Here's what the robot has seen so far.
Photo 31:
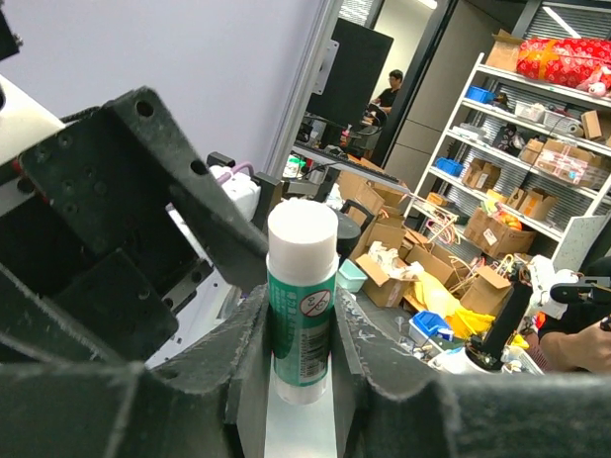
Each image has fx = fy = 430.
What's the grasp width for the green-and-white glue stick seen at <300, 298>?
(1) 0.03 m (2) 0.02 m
(2)
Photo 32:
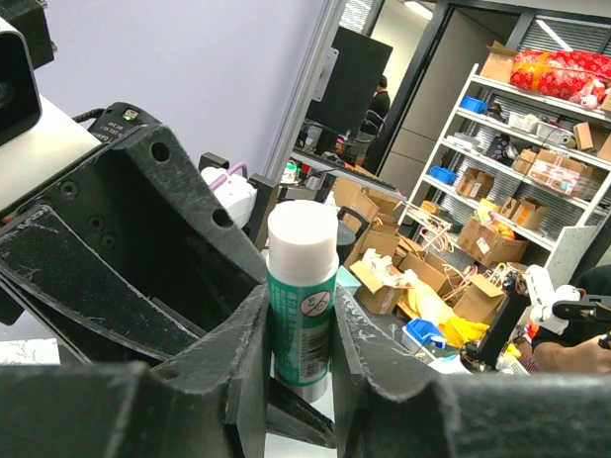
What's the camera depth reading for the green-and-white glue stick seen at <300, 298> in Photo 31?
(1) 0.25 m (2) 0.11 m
(2)
